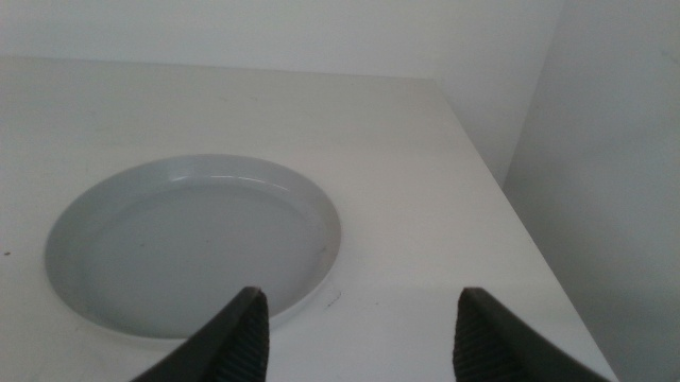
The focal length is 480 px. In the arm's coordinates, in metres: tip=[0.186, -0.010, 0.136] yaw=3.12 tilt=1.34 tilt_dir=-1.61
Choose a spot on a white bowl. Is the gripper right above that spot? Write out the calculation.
White bowl: pixel (199, 226)
Where the gripper would land: below the image
Offset right in the image ≈ -0.099 m
Offset up in the image ≈ 0.195 m
Image right, in the arm's axes = (cos(yaw), sin(yaw)) = (cos(3.12), sin(3.12)) = (-1.000, 0.022)
Image up, in the arm's axes = (-sin(yaw), cos(yaw)) = (-0.022, -1.000)
Move = offset right · image right + offset up · image up = -0.099 · (-1.000, 0.022) + 0.195 · (-0.022, -1.000) = (0.095, -0.197) m
Target = tip + move = (0.186, -0.010) + (0.095, -0.197) = (0.281, -0.207) m
Length of the move = √(0.095² + (-0.197)²) = 0.219 m
Lined up (within 0.02 m)? 0.219 ≥ 0.02, so no
